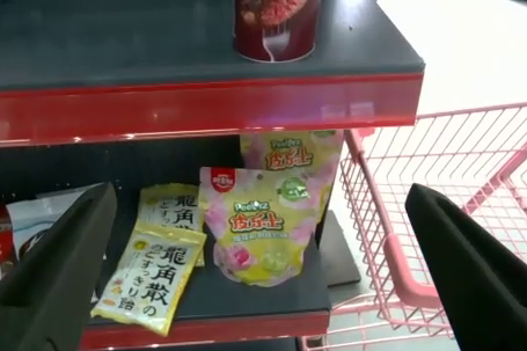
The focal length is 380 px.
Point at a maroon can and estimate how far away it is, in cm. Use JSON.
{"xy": [273, 22], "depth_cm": 27.0}
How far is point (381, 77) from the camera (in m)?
0.29
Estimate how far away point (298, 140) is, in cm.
63.4
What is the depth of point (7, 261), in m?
0.65
